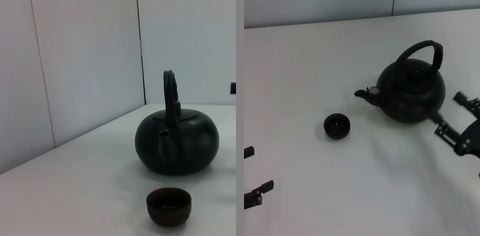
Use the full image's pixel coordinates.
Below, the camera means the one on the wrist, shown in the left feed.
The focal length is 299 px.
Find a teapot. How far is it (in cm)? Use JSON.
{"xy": [177, 140], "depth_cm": 42.5}
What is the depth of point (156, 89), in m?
0.988
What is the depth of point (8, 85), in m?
0.555
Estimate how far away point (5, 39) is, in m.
0.544
